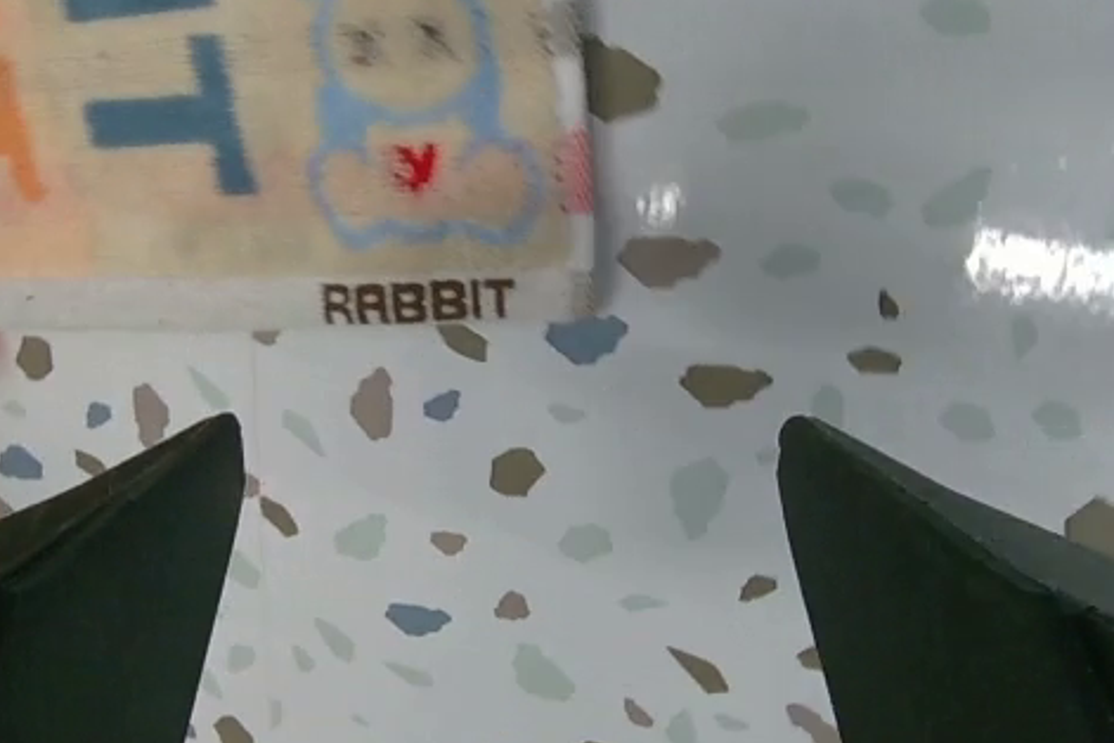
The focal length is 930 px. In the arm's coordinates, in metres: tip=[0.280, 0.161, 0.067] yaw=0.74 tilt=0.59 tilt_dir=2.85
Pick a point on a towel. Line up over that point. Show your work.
Towel: pixel (145, 36)
Where the gripper would land: (606, 308)
Error right in the picture ≈ -0.104 m
Error up in the picture ≈ 0.056 m
Picture right, in the arm's axes = (cos(yaw), sin(yaw)) = (cos(0.74), sin(0.74)) = (0.738, 0.674)
Picture up, in the arm's axes = (-sin(yaw), cos(yaw)) = (-0.674, 0.738)
Move = error right × picture right + error up × picture up = -0.104 × (0.738, 0.674) + 0.056 × (-0.674, 0.738) = (-0.114, -0.029) m
Target = tip + move = (0.280, 0.161) + (-0.114, -0.029) = (0.166, 0.132) m
Distance to move = √((-0.114)² + (-0.029)²) = 0.118 m
Lined up before moving (within 0.02 m)? 0.118 ≥ 0.02, so no
